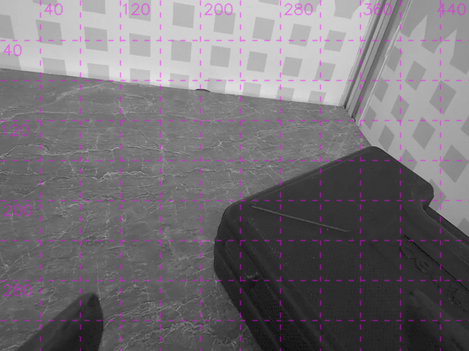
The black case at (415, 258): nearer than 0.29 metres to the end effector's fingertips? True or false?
True.
